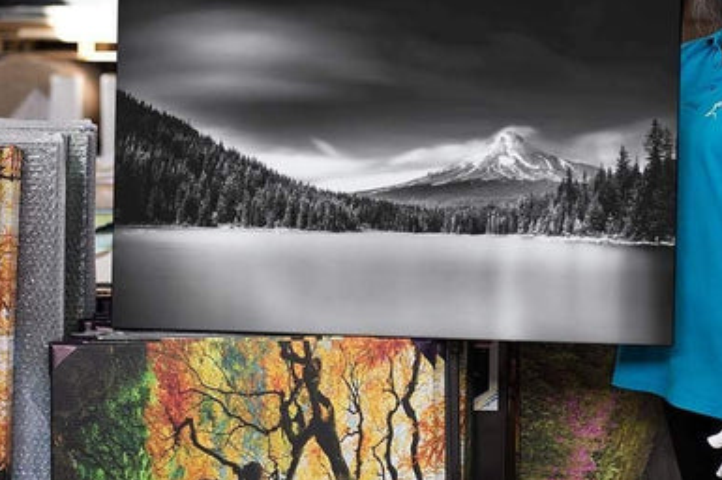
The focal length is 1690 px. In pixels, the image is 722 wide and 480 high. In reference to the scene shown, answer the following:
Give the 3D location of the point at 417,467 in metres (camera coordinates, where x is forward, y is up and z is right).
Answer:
(2.88, -0.39, 0.10)

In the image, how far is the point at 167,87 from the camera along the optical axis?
2845 mm

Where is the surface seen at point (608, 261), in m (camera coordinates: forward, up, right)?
(2.71, -0.04, 0.40)

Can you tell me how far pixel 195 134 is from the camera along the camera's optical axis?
284 centimetres

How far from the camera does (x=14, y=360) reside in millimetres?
3029

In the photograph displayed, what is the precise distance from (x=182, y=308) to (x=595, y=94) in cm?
78

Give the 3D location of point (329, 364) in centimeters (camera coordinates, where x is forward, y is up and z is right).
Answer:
(288, -21, -5)

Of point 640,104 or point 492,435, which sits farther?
point 492,435

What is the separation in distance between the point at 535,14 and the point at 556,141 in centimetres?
21

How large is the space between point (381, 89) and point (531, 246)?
14.2 inches

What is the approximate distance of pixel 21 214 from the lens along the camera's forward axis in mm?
3013

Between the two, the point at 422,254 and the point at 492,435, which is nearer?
the point at 422,254

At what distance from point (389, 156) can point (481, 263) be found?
0.23 meters

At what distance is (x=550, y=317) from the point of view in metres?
2.74

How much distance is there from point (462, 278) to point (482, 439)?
993mm

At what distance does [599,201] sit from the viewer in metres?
2.71

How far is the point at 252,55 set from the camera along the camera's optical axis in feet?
9.22

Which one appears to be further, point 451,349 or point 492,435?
point 492,435

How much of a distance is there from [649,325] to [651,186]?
0.23 m

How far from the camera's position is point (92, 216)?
3.14 metres

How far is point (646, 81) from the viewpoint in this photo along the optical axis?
8.83 feet
